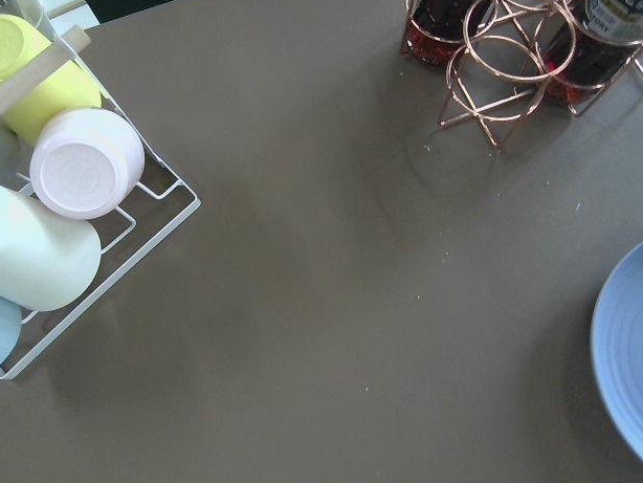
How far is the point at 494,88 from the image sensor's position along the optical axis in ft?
1.619

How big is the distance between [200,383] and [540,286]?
1.022 feet

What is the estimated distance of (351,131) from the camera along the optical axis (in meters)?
0.481

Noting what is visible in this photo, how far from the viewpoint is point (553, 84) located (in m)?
0.457

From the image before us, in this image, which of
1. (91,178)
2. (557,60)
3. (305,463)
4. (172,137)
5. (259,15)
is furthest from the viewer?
(259,15)

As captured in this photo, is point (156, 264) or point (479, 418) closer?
point (479, 418)

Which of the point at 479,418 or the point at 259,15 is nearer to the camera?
the point at 479,418

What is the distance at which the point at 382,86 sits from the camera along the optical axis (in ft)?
1.624

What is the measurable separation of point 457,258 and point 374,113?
16.5cm

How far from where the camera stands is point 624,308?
426mm

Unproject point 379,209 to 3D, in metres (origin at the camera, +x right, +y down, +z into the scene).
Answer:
(0.055, -0.031, 0.459)

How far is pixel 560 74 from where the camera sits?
0.441m

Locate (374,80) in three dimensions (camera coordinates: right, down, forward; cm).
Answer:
(5.4, -16.4, 49.7)

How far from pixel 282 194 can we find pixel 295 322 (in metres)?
0.122

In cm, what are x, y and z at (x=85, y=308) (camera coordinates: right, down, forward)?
(-21.0, 6.0, 43.2)

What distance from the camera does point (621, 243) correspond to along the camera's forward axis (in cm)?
44.9

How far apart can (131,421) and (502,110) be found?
0.448m

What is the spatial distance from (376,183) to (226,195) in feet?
0.470

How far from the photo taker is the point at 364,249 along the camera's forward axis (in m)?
0.448

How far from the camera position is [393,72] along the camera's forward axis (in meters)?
0.499

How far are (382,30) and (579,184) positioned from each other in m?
0.251

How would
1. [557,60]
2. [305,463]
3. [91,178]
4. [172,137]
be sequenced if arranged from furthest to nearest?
1. [172,137]
2. [557,60]
3. [305,463]
4. [91,178]

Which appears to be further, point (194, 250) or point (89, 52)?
point (89, 52)
